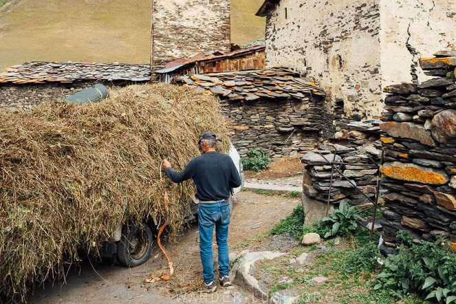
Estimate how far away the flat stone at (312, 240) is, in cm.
506.6
